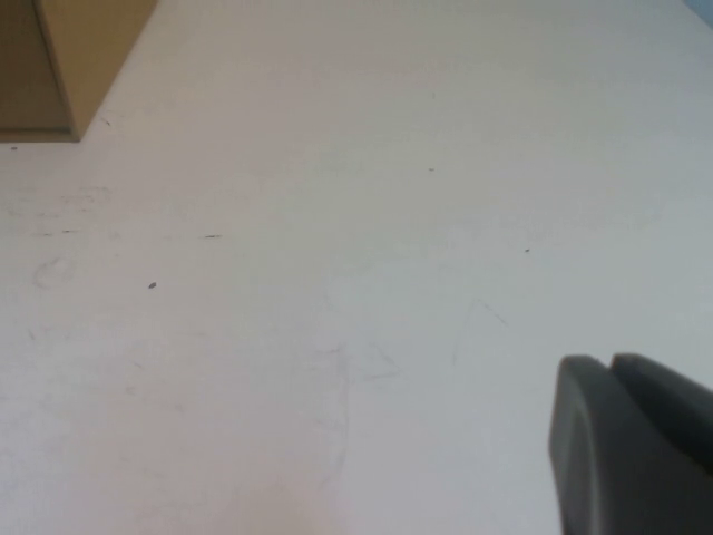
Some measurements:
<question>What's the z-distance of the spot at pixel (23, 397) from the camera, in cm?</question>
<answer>28.6 cm</answer>
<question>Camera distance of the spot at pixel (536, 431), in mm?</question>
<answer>270 mm</answer>
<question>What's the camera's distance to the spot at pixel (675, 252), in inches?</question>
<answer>13.9 in</answer>
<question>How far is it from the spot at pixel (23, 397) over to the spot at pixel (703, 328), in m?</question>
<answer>0.302 m</answer>
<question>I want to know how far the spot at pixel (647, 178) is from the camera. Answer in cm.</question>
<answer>40.6 cm</answer>
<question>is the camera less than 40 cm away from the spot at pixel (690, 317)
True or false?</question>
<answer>true</answer>
